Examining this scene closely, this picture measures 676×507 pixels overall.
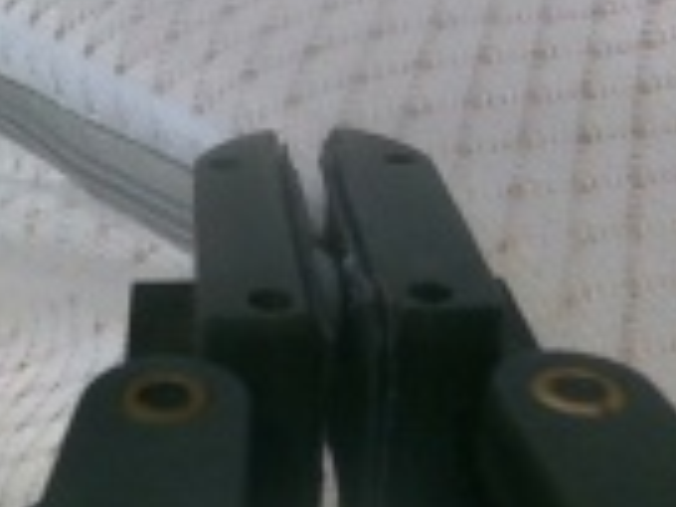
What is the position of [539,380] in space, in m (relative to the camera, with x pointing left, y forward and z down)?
(-0.013, 0.073, 0.008)

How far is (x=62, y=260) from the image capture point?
0.179 metres

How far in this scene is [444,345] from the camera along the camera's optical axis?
0.078 meters

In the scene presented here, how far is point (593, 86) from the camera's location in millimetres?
151

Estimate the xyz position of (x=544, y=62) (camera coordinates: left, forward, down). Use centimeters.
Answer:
(-2.8, 15.4, -2.7)

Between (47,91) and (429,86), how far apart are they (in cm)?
5.4

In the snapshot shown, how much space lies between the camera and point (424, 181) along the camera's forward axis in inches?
3.82

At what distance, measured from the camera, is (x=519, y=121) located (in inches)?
5.77

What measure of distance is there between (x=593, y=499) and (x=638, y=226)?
0.269 feet

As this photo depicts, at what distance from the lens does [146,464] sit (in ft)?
0.206

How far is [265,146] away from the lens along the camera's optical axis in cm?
10.7

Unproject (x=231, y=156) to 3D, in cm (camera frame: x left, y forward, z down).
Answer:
(1.1, 10.4, -0.9)

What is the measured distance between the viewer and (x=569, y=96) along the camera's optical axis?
150mm

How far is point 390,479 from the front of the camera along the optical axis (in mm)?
81

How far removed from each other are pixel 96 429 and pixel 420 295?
0.088 feet
